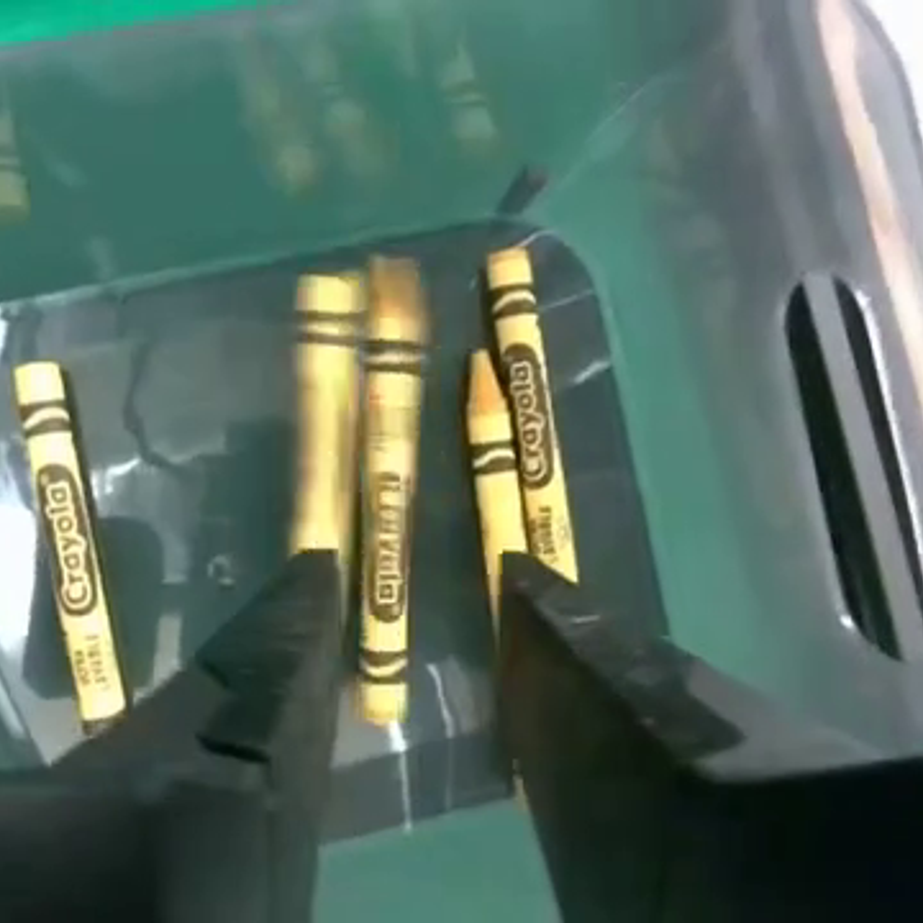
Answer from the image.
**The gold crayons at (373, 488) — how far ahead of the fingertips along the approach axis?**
1.9 in

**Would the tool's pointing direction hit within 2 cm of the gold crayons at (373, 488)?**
Yes

